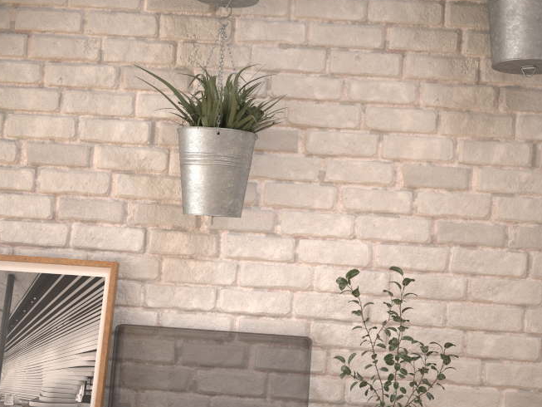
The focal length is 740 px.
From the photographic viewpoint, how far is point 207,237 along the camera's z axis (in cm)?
194

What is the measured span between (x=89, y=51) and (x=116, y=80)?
0.11 meters

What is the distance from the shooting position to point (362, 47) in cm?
192

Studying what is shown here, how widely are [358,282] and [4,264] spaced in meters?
0.92

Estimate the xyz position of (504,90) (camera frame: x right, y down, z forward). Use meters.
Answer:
(0.61, -0.29, 1.90)

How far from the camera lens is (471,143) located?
1.90m

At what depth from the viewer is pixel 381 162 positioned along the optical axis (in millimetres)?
1914

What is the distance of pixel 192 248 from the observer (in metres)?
1.94

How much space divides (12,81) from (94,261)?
535 mm

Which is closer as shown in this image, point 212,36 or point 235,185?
point 235,185

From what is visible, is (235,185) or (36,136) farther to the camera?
(36,136)

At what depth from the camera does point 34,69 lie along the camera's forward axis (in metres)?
1.98

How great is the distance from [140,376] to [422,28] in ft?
3.84

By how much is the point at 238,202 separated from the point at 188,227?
0.27m

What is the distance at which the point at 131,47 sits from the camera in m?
1.97

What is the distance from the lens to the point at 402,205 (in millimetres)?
1907

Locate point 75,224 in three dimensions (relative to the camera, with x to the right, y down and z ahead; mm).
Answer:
(-519, 56, 1969)

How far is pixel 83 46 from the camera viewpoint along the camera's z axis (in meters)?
1.98

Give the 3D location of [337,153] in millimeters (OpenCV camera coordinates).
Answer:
(174, -132, 1924)

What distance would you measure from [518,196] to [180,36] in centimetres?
98
